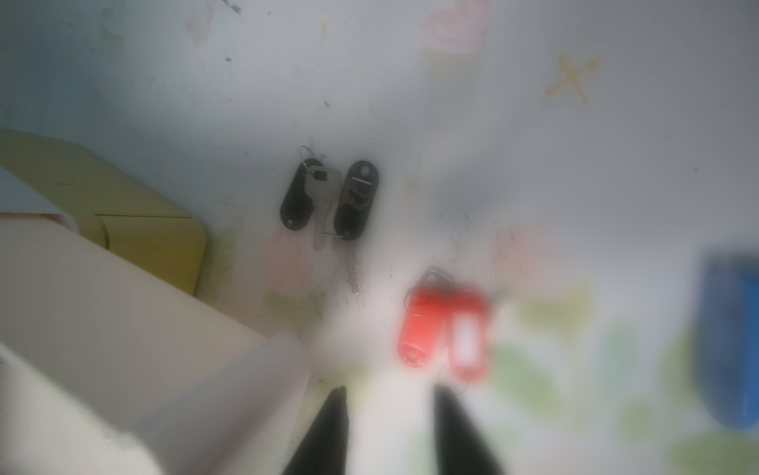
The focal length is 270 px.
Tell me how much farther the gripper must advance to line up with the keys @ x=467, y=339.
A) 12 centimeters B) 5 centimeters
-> B) 5 centimeters
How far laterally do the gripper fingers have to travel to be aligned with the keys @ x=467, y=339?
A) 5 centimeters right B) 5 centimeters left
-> A) 5 centimeters right
